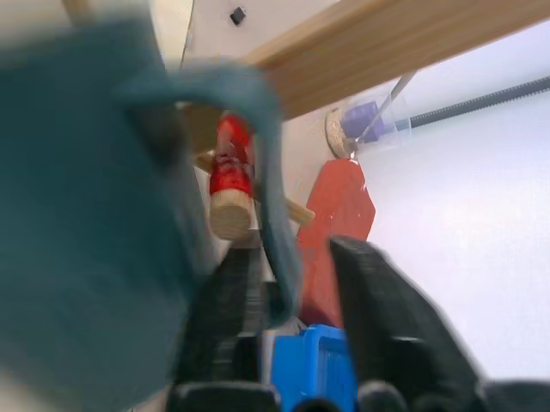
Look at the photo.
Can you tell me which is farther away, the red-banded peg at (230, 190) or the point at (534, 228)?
point at (534, 228)
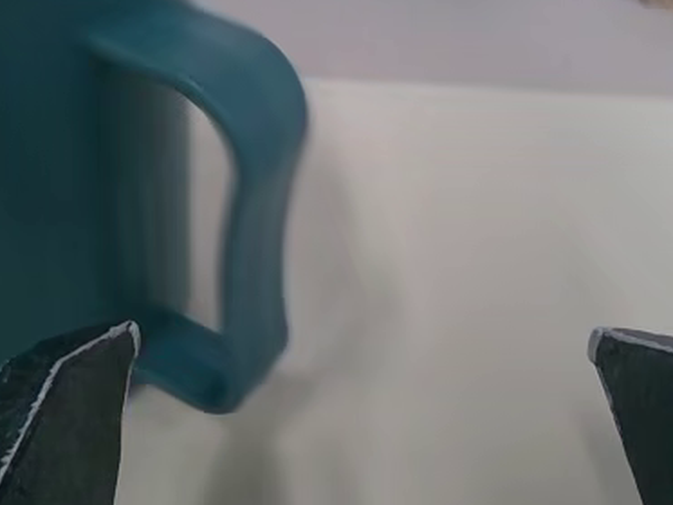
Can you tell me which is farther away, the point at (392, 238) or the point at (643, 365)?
point at (392, 238)
